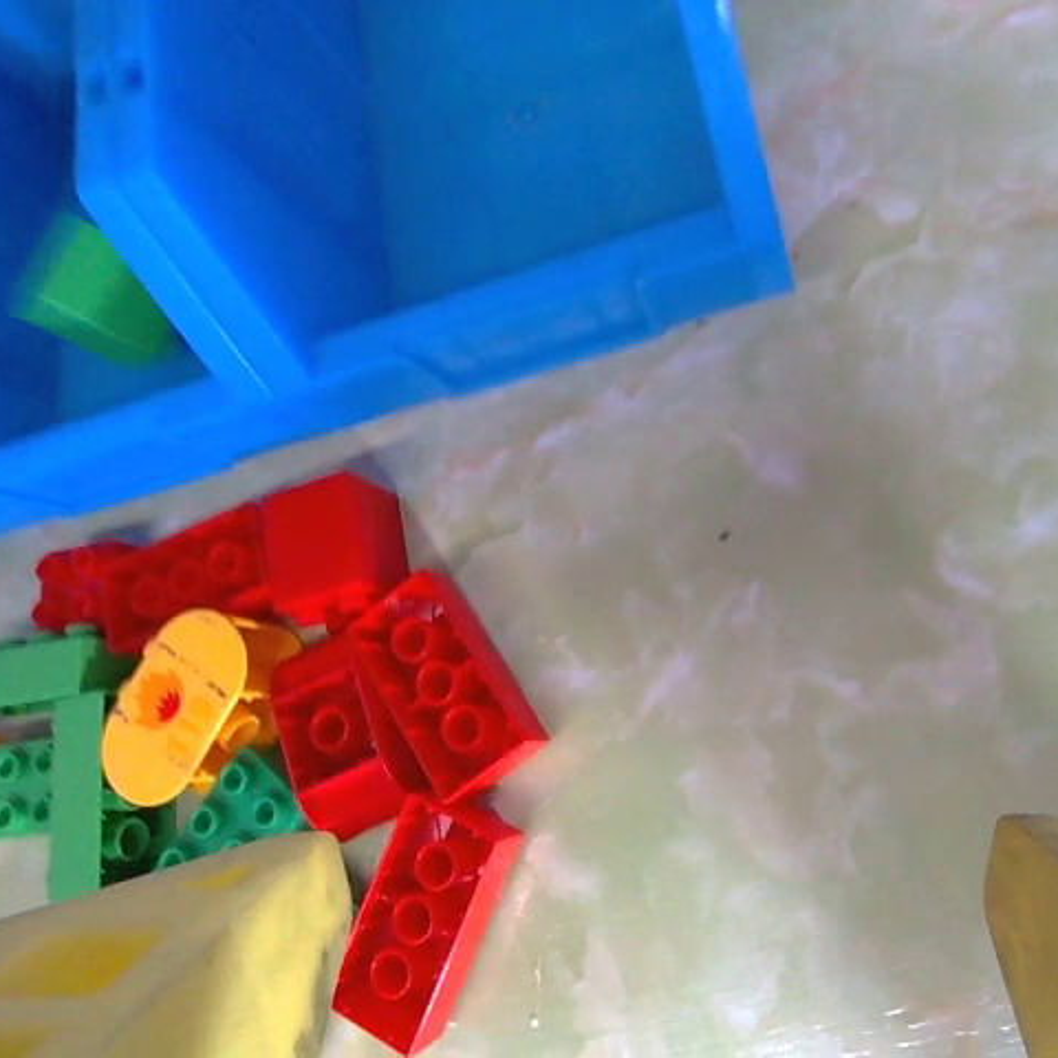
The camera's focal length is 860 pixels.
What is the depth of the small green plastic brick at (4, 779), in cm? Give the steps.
Real size ≈ 3.0 cm
Edge pixels: (4, 746), (4, 838)
Apparent size = 838 − 746 = 92 px
Distance = focal length × real size ÷ apparent size = 860 × 3.0 ÷ 92 = 28.0 cm
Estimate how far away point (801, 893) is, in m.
0.238
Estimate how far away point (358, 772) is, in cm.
25.5
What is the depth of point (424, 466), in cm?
29.8
